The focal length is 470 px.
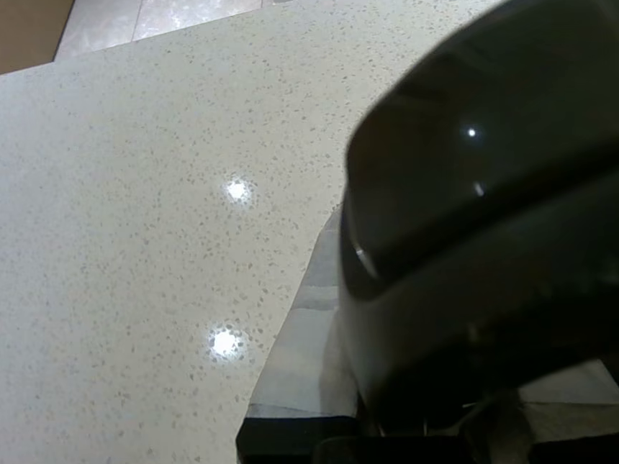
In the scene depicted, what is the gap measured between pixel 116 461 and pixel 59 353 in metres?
0.11

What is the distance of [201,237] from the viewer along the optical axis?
384 millimetres

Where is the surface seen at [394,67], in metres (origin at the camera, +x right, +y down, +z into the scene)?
(0.072, -0.138, 0.389)

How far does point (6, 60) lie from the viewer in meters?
2.13

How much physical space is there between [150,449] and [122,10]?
2523mm

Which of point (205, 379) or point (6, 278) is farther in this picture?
point (6, 278)

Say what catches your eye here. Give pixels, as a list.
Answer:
- dark glossy handle (497, 160)

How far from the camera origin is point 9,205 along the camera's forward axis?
0.49 m

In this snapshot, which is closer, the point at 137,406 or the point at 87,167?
the point at 137,406

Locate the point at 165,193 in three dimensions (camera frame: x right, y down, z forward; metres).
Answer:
(-0.122, -0.033, 0.421)

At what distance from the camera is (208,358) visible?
0.34 metres

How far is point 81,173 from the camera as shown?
0.47m

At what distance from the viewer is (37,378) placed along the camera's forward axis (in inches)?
15.09

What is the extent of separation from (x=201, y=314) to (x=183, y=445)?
3.49 inches

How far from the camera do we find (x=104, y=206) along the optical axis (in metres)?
0.44

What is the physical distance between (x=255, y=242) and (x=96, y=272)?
0.14 meters

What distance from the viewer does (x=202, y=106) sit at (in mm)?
453

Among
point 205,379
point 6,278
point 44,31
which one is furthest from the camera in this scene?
point 44,31
